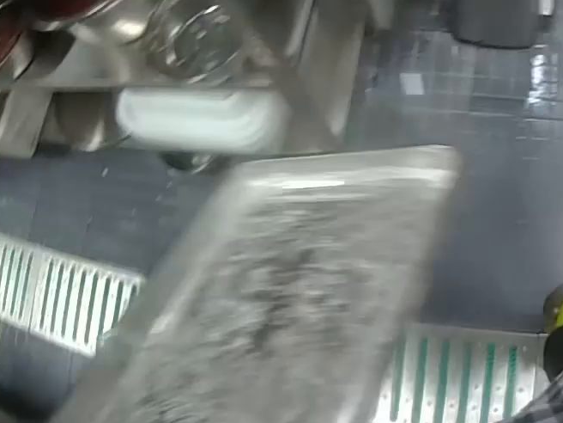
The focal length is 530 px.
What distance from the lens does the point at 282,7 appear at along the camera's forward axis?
1.375 metres

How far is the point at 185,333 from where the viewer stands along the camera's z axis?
651 millimetres

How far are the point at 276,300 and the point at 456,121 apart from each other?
95.6 centimetres

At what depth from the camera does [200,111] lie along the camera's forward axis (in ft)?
3.666

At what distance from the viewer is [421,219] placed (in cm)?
58.4

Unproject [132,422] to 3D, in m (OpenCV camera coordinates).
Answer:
(-0.187, 0.241, 0.567)

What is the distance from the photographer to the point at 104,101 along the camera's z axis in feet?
5.440

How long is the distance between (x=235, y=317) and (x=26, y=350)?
1339 mm

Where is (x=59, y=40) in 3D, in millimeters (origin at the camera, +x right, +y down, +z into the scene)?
(-603, -406, 1238)

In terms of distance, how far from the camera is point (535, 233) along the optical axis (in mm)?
1239

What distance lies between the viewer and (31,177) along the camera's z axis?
177.1cm

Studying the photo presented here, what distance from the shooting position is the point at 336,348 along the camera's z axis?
52.7 centimetres

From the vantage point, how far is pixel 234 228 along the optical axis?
77.3 cm

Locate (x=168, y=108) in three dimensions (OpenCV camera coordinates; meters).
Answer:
(-0.258, -0.216, 1.137)
